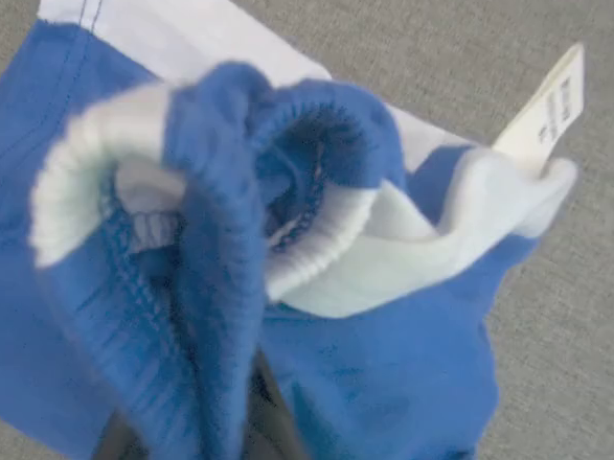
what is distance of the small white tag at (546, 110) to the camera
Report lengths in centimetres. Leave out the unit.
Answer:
19.6
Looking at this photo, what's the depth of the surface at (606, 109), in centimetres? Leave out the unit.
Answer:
20.1
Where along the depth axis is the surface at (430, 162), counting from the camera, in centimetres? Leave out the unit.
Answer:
17.9
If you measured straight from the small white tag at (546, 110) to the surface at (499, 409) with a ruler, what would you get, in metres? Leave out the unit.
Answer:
0.100
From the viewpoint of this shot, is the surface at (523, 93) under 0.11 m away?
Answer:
nope
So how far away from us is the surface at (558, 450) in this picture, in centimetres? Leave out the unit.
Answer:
18.4
